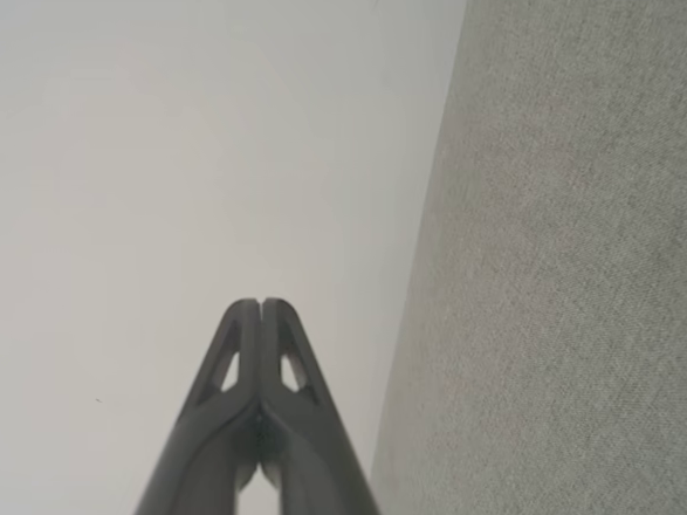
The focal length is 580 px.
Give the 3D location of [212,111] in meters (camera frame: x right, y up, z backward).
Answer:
(-0.131, 0.146, -0.565)

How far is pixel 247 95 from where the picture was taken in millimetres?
562

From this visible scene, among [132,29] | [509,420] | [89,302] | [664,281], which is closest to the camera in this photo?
[664,281]

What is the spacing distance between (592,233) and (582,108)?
47mm

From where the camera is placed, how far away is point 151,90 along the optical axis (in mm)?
542

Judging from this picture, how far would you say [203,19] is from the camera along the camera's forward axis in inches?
20.28

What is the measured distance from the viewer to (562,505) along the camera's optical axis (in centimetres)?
24.5

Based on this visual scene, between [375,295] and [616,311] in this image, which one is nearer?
[616,311]

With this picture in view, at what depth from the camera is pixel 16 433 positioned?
2.434 feet

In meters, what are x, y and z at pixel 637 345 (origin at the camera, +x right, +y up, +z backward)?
(0.091, -0.027, -0.201)

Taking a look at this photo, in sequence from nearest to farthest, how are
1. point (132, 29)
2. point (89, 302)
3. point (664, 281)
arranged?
point (664, 281) < point (132, 29) < point (89, 302)

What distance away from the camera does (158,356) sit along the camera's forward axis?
71.6 centimetres

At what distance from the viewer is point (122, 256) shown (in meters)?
0.632

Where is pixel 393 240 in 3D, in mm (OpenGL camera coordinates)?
(55, 20, -684)

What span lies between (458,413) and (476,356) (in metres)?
0.044

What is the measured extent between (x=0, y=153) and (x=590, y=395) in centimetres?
55.6

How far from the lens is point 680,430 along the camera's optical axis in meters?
0.185

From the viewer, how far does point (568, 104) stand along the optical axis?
0.773ft

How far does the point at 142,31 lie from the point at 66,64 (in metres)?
0.081

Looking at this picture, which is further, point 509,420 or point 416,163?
point 416,163

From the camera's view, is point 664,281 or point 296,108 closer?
point 664,281

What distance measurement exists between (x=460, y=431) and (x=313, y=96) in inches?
14.05

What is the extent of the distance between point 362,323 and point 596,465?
52.7 cm
